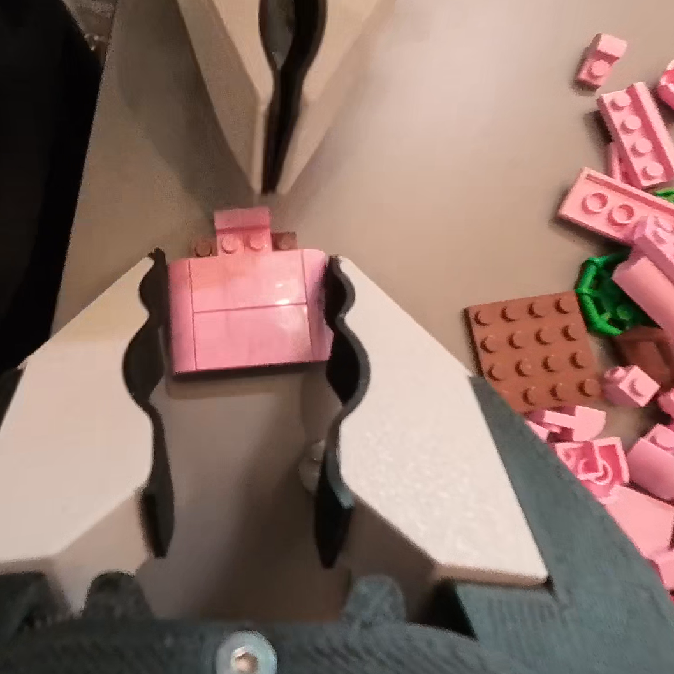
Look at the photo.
Estimate the real-world distance between the spot at pixel (532, 539) and the spot at pixel (155, 561).
=> roughly 4.0 inches
Estimate the real-world distance between the spot at pixel (375, 530) and the spot at pixel (81, 82).
=> roughly 6.6 inches
Estimate the real-world distance between the spot at pixel (149, 198) and the spot at pixel (0, 609).
=> roughly 4.9 inches
